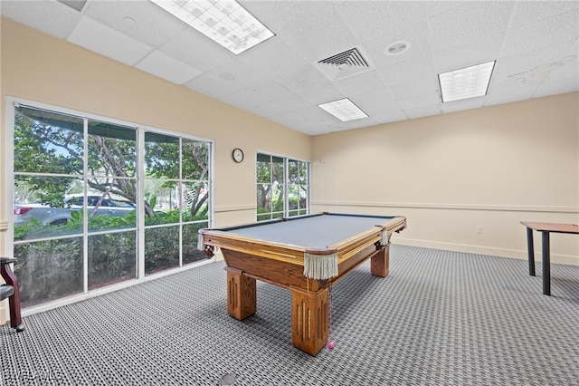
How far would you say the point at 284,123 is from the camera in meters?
5.40

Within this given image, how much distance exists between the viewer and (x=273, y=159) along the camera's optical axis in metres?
5.51

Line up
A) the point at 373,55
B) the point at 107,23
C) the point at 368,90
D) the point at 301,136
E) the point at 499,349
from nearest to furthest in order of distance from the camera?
the point at 499,349 < the point at 107,23 < the point at 373,55 < the point at 368,90 < the point at 301,136

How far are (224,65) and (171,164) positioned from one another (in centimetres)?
164

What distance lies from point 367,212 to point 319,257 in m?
4.45

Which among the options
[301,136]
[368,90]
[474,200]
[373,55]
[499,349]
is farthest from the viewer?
[301,136]

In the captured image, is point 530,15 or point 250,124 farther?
point 250,124

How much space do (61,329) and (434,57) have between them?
463 cm

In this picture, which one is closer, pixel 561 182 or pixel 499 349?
pixel 499 349

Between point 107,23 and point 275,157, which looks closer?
point 107,23

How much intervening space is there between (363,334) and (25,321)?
3065 millimetres

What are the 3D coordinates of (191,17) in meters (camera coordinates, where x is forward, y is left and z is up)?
(2.15, 0.89, 1.58)

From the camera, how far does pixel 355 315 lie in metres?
2.33

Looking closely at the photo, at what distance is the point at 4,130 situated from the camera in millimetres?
2207

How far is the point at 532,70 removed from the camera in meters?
3.05

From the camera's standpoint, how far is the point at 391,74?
3.16 m

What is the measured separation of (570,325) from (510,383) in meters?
1.24

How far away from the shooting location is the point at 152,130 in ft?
10.8

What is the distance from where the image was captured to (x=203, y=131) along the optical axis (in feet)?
12.7

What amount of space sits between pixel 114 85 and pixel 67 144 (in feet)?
2.88

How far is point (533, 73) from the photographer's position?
3.15 meters

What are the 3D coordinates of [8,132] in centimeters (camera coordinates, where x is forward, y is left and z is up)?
(223, 263, 56)

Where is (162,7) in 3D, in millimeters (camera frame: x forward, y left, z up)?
(2008, 1071, 1559)
